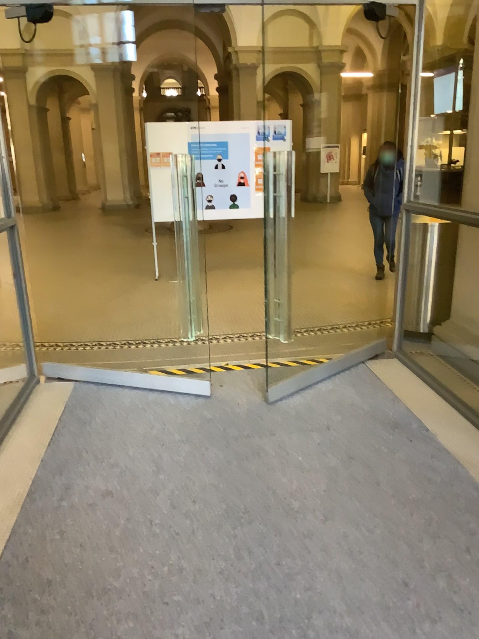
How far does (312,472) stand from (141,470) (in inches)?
33.6

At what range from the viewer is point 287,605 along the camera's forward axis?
186cm

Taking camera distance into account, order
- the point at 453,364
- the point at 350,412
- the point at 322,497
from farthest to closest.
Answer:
the point at 453,364 → the point at 350,412 → the point at 322,497

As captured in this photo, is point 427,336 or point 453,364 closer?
point 453,364

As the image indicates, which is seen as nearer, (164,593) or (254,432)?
(164,593)

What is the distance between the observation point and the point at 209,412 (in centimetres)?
331

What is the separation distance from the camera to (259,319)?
4.95 m

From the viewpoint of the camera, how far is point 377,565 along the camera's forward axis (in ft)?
6.65

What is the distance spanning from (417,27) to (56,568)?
3713 millimetres

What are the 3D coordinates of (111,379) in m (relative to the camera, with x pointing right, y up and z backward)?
(-0.90, -0.42, -3.74)

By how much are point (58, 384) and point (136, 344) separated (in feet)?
2.74

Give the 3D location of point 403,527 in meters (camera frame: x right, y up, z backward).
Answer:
(0.68, -0.87, -2.22)

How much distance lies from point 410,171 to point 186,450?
97.2 inches

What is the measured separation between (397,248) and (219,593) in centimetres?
278

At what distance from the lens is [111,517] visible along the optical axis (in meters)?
2.33

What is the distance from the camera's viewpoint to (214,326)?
4.76 metres

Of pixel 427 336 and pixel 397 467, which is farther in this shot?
pixel 427 336

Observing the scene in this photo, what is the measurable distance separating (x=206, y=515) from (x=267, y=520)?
265mm

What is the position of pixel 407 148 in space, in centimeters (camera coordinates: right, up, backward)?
(118, 119, -370)

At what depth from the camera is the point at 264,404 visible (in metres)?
3.37

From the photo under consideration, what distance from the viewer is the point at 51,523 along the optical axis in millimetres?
2314

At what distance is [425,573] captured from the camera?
1.98 metres

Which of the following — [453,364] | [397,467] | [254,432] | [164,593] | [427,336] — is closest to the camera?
[164,593]
